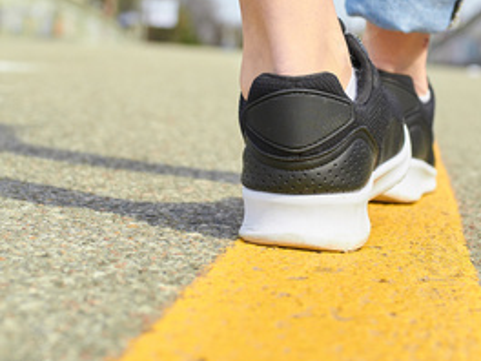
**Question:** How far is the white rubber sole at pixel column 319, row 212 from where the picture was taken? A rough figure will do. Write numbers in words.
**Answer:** thirty-seven inches

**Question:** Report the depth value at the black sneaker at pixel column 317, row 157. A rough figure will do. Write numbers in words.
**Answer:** thirty-eight inches

